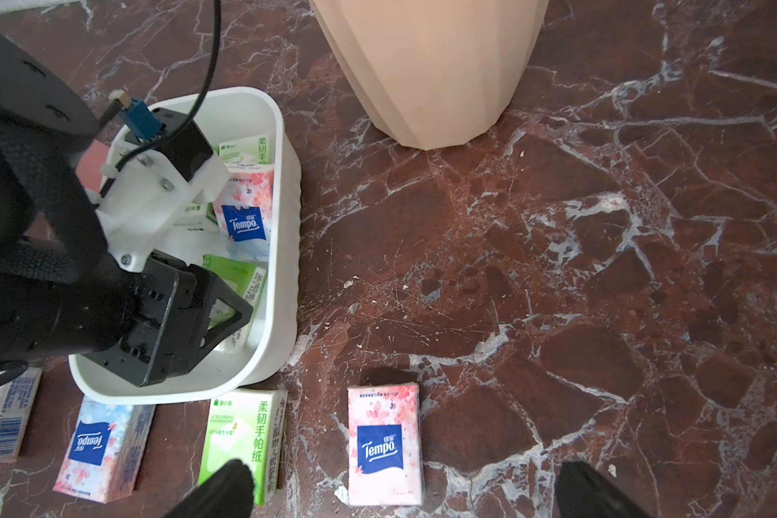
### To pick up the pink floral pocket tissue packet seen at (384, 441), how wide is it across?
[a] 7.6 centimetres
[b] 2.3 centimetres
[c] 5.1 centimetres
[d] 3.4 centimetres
c

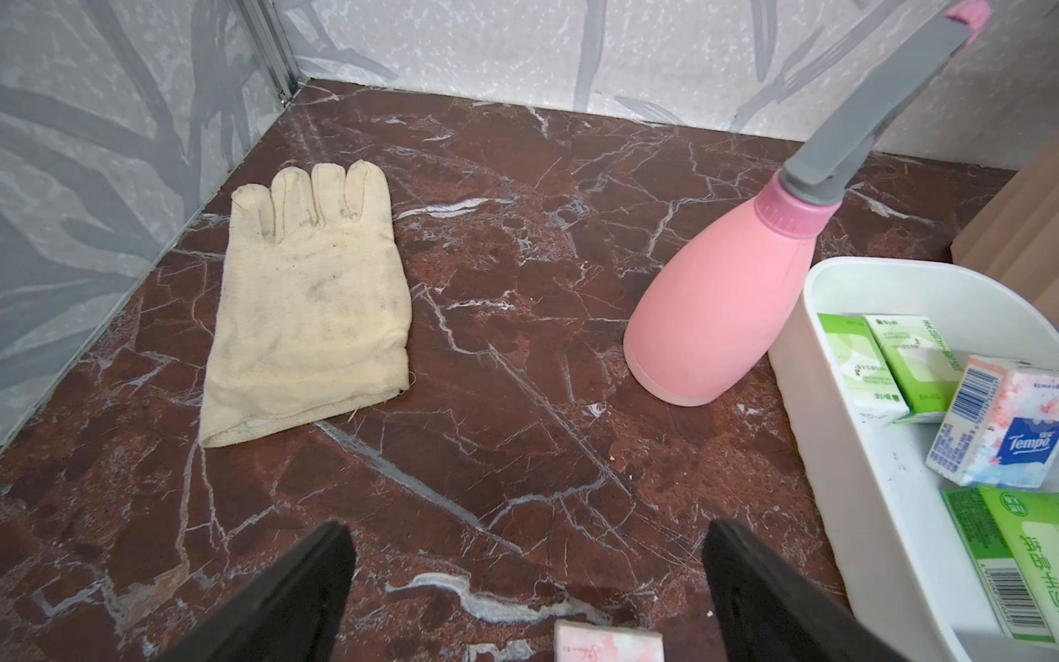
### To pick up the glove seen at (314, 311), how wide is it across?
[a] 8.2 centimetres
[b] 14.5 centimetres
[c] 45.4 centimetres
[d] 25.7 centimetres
b

